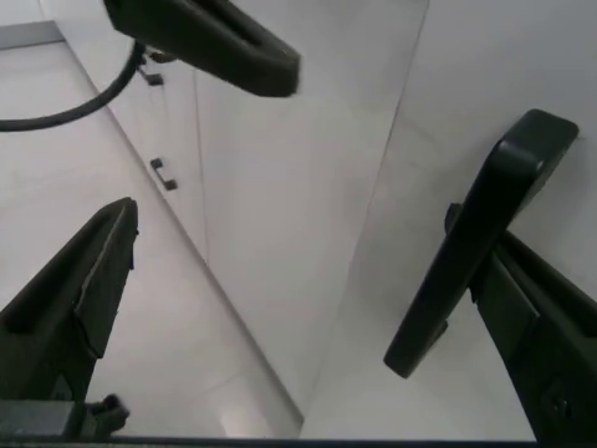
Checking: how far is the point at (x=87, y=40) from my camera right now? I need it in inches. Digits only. 46.4
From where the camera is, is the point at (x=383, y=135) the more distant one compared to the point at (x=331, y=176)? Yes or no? No.
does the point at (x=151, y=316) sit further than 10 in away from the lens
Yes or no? Yes.
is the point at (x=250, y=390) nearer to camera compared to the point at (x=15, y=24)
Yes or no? Yes.
